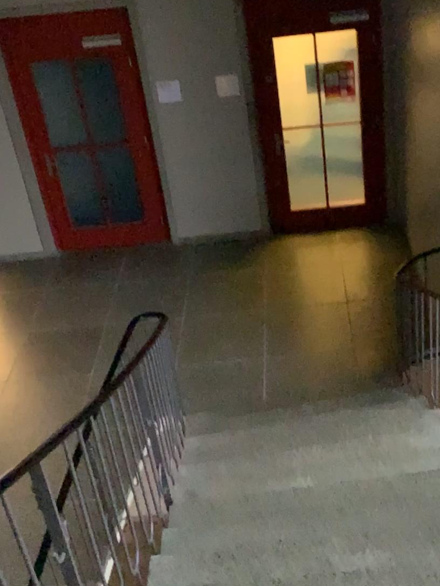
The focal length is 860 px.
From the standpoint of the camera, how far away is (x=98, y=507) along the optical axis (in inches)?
120

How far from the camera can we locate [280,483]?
437 centimetres

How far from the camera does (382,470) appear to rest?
435 cm

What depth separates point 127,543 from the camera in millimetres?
3127
